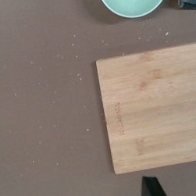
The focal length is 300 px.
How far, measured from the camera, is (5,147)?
0.613 metres

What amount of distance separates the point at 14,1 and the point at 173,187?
49.8 cm

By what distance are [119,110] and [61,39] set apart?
6.99 inches

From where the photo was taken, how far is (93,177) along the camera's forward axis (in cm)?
64.7

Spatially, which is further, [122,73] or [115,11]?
[122,73]

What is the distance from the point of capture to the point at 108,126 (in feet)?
1.981

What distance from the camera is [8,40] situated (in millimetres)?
553

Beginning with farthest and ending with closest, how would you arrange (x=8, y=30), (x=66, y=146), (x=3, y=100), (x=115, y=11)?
(x=66, y=146) > (x=3, y=100) > (x=8, y=30) > (x=115, y=11)

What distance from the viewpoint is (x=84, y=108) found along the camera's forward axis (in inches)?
23.74

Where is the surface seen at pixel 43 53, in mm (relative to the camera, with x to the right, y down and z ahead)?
(-105, -85, 566)

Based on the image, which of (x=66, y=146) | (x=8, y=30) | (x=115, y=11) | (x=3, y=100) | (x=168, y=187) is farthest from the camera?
(x=168, y=187)

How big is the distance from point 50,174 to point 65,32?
11.64 inches

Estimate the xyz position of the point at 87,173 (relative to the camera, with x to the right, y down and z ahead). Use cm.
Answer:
(-2.2, 15.7, 64.4)

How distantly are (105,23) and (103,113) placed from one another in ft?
0.579

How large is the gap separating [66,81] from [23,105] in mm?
99

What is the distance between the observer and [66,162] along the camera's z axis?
63.3 cm

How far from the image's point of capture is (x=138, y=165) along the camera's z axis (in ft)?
2.075

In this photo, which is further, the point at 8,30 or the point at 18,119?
the point at 18,119

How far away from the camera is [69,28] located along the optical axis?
558 mm

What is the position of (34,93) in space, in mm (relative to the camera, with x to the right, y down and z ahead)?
(-124, -10, 586)

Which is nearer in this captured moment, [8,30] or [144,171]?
[8,30]

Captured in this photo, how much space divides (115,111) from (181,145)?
0.506ft

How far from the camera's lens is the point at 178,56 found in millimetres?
576
